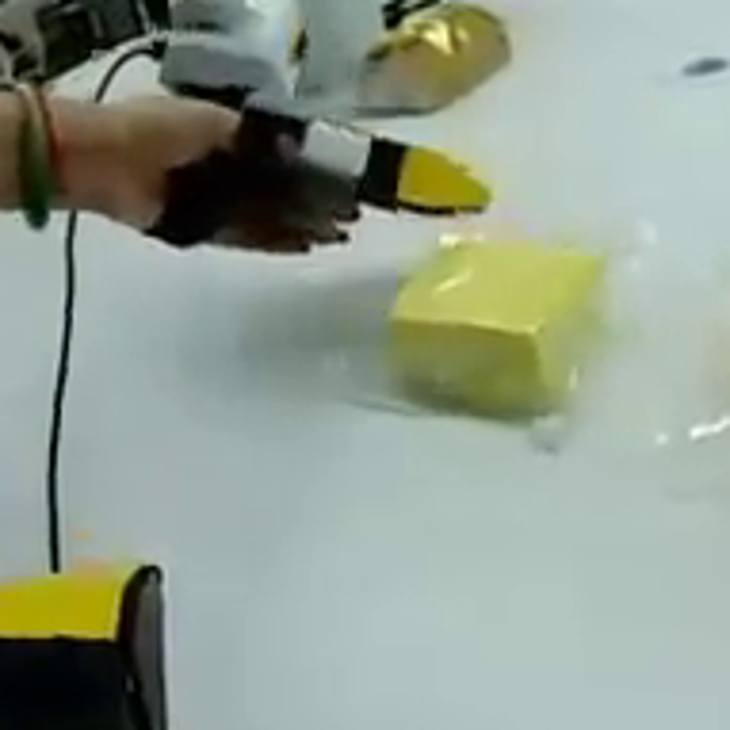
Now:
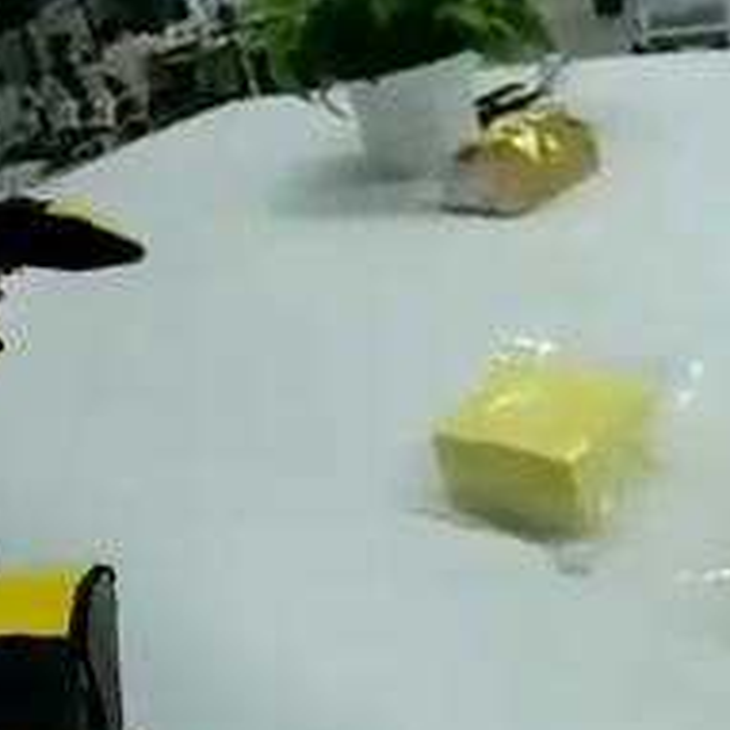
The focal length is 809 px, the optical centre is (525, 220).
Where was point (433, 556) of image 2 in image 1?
[397, 449]
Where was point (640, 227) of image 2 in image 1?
[563, 110]
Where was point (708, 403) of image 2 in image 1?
[658, 269]
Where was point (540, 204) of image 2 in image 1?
[456, 98]
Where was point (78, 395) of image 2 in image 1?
[6, 341]
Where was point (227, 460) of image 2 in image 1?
[168, 382]
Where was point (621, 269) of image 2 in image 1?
[549, 151]
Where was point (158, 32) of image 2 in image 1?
out of view
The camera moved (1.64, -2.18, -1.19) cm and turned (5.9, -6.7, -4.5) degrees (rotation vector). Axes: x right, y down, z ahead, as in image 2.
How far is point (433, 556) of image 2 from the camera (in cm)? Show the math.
Match in image 1: (397, 449)
Lens distortion: too large to triangulate
Depth ≈ 34.9 cm
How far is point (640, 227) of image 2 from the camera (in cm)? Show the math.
Match in image 1: (563, 110)
Lens distortion: small
With the camera's turn undone = (563, 110) rotated by (-5.9, 6.7, 4.5) degrees = (663, 200)
Shift in y = 200 - 227 = -27 px
Pixels from centre = 200 - 220 = -20 px
Depth = (focal length · move down - pixels from centre · move ahead) / shift = (809 · (-2.18) - (-20) · (-1.19)) / (-27) = (-1763.62 - 23.8) / (-27) = -1787.42 / (-27) = 66.2 cm
